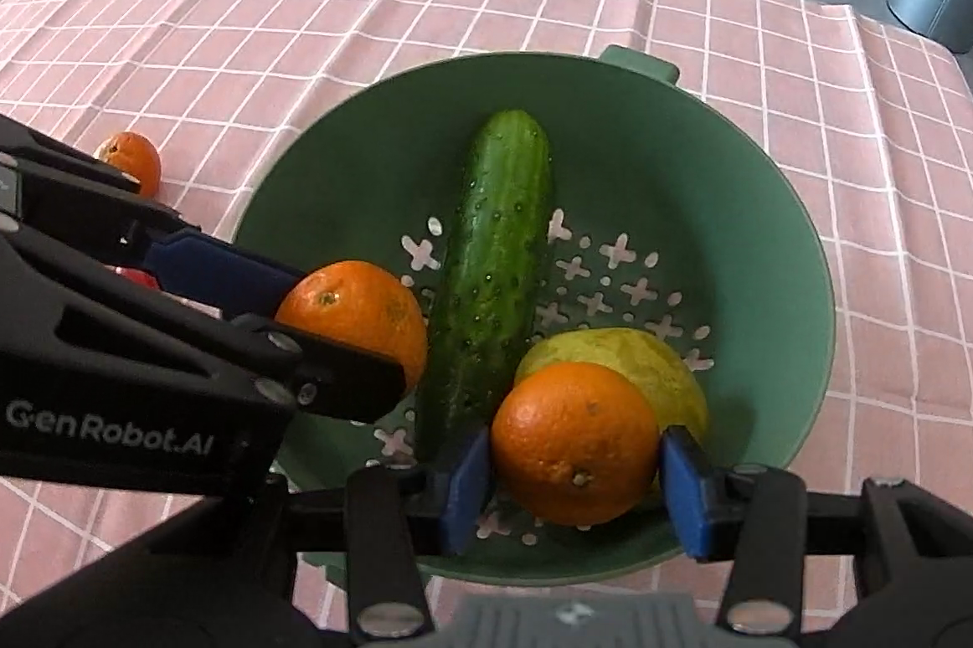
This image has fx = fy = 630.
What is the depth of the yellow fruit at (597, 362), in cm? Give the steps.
Real size ≈ 5.4 cm
Edge pixels: (538, 343), (704, 396)
Size in pixels = √((704 − 538)² + (396 − 343)²) = 174 px
Distance = focal length × real size / size in pixels = 630 × 5.4 / 174 = 19.6 cm
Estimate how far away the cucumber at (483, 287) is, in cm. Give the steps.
Real size ≈ 3.4 cm
Edge pixels: (440, 279), (535, 297)
Size in pixels = √((535 − 440)² + (297 − 279)²) = 97 px
Distance = focal length × real size / size in pixels = 630 × 3.4 / 97 = 22.1 cm
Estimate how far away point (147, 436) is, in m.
0.067
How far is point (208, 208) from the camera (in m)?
0.275
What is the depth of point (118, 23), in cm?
36.2
